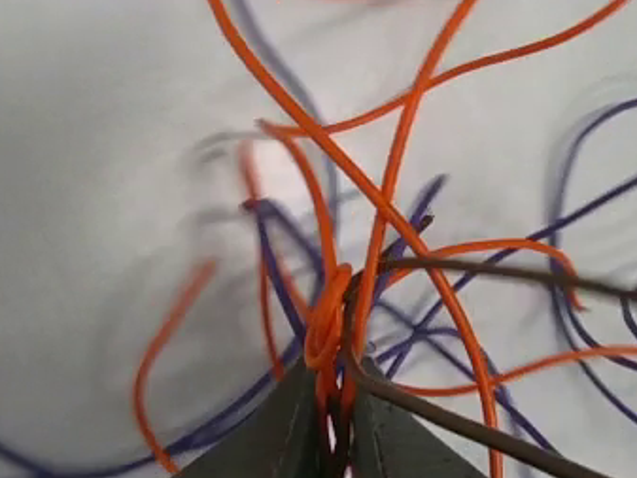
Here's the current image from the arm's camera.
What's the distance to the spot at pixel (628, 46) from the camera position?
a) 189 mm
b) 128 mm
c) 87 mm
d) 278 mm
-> a) 189 mm
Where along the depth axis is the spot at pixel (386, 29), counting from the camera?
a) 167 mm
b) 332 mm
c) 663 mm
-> a) 167 mm
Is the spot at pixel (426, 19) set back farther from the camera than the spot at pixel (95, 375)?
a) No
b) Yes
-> b) Yes
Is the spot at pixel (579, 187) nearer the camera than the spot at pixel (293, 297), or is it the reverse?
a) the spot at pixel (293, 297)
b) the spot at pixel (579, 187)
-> a) the spot at pixel (293, 297)
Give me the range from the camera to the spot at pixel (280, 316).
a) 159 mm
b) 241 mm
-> a) 159 mm
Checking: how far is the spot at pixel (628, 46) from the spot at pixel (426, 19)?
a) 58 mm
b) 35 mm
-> a) 58 mm
